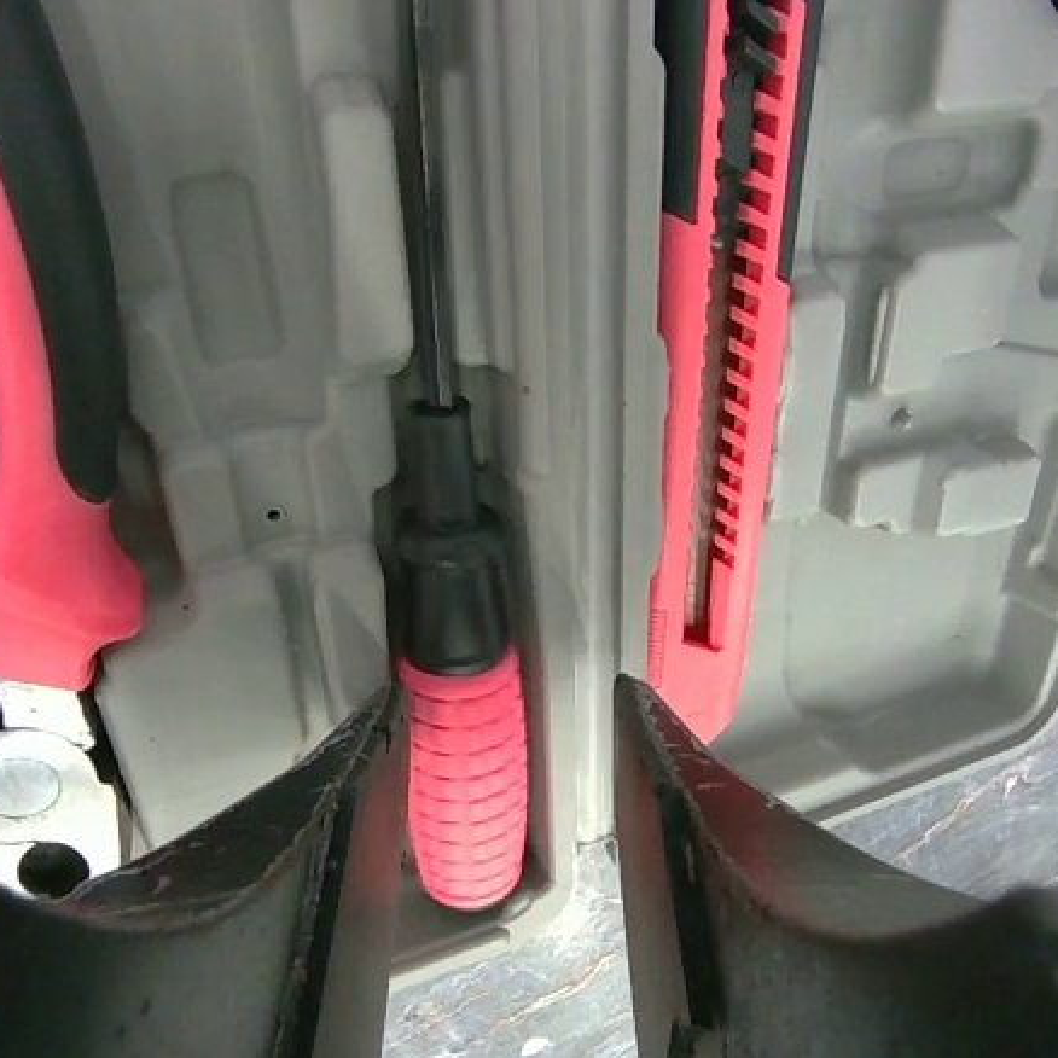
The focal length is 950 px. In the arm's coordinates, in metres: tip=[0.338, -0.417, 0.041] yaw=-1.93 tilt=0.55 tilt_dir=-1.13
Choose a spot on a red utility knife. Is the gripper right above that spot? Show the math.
Red utility knife: pixel (735, 54)
Spot straight below the gripper: (499, 695)
Gap right in the picture ≈ 0.035 m
Gap up in the picture ≈ 0.091 m
Picture right, in the arm's axes = (cos(yaw), sin(yaw)) = (cos(-1.93), sin(-1.93)) = (-0.352, -0.936)
Picture up, in the arm's axes = (-sin(yaw), cos(yaw)) = (0.936, -0.352)
Move = gap right · picture right + gap up · picture up = 0.035 · (-0.352, -0.936) + 0.091 · (0.936, -0.352) = (0.073, -0.065) m
New position = tip + move = (0.338, -0.417) + (0.073, -0.065) = (0.411, -0.482) m
Distance to move = √(0.073² + (-0.065)²) = 0.098 m
Lined up (within 0.02 m)? 0.098 ≥ 0.02, so no
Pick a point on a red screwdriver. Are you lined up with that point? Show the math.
Red screwdriver: pixel (450, 593)
Spot straight below the gripper: (499, 695)
Gap right in the picture ≈ -0.007 m
Gap up in the picture ≈ 0.020 m
Picture right, in the arm's axes = (cos(yaw), sin(yaw)) = (cos(-1.93), sin(-1.93)) = (-0.352, -0.936)
Picture up, in the arm's axes = (-sin(yaw), cos(yaw)) = (0.936, -0.352)
Move = gap right · picture right + gap up · picture up = -0.007 · (-0.352, -0.936) + 0.020 · (0.936, -0.352) = (0.021, 0.000) m
New position = tip + move = (0.338, -0.417) + (0.021, 0.000) = (0.359, -0.417) m
Distance to move = √(0.021² + 0.000²) = 0.021 m
Lined up (within 0.02 m)? 0.021 ≥ 0.02, so no
